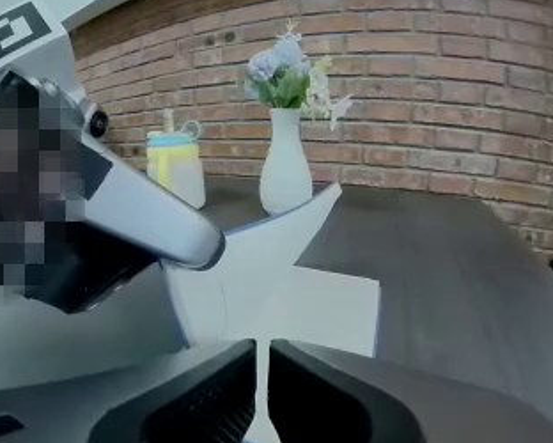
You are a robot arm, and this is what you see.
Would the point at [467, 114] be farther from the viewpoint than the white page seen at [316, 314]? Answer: yes
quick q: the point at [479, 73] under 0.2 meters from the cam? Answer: no
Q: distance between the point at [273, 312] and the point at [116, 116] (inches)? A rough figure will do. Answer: ~44 inches
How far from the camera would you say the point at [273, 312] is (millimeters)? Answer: About 260 millimeters.
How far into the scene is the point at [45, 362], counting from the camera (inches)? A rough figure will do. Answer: Roughly 7 inches from the viewpoint.
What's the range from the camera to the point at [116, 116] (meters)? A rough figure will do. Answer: That's 0.97 meters.
